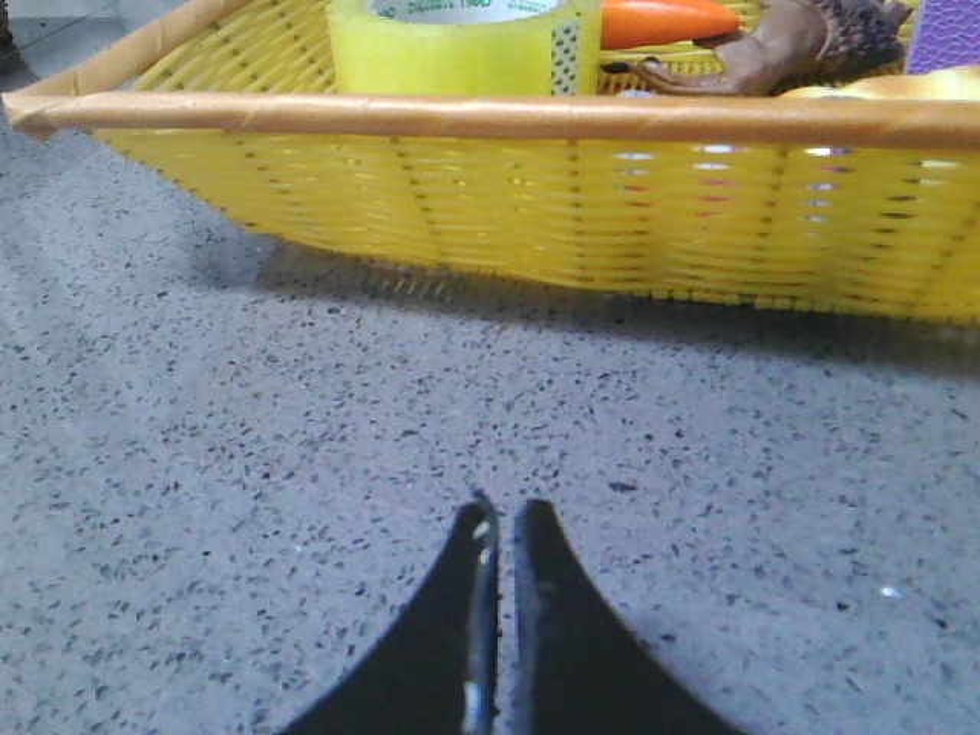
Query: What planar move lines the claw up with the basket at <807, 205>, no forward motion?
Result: 7.1 cm right, then 4.2 cm up
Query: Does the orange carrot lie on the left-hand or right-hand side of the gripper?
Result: right
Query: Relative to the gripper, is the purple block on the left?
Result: no
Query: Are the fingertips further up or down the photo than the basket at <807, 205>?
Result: down
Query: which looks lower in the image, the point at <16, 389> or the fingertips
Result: the fingertips
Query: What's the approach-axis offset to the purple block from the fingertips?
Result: 22.0 cm
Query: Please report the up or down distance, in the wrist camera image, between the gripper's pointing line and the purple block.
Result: 8.6 cm up
